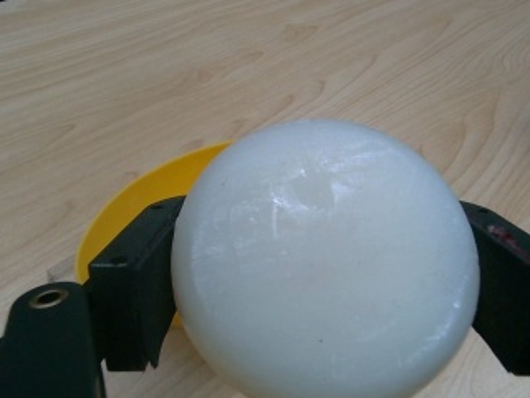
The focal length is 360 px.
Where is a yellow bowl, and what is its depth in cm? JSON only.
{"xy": [168, 181], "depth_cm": 17.9}
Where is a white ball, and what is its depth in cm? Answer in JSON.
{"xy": [325, 266], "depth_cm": 6.4}
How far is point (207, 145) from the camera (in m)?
0.26
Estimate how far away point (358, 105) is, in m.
0.29
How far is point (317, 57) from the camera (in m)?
0.32
